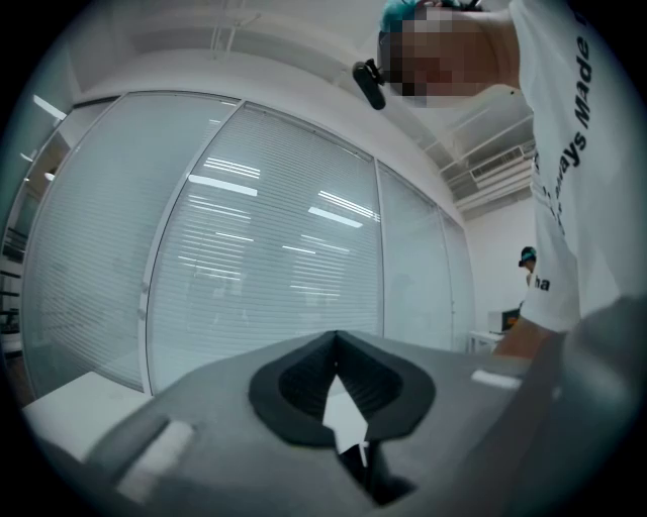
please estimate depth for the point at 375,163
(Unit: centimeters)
Around 138.1 centimeters.
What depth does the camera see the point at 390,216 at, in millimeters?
Around 1307 millimeters.
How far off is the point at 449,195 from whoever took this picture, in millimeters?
Around 2479 millimeters.
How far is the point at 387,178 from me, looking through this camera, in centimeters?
Around 145.0 centimeters.
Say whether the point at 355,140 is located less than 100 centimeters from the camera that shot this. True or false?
False.
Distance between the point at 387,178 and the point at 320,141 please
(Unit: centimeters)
Around 79.3 centimeters.
